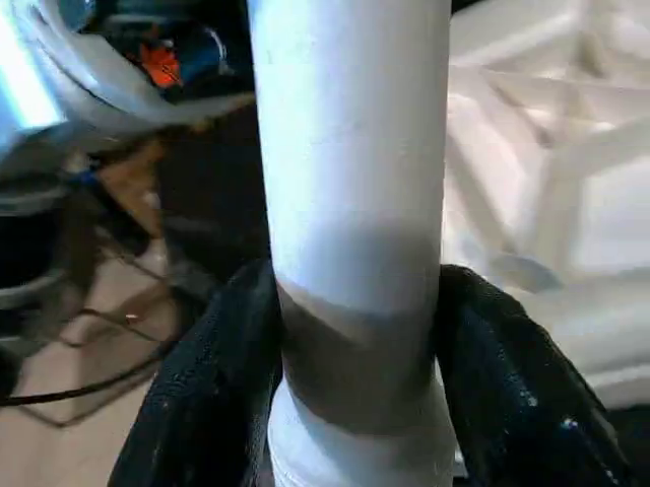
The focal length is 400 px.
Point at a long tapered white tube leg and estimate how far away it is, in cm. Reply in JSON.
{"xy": [350, 71], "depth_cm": 7.2}
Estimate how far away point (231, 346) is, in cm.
7.3
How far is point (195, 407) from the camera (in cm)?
6.3
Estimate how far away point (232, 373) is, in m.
0.069
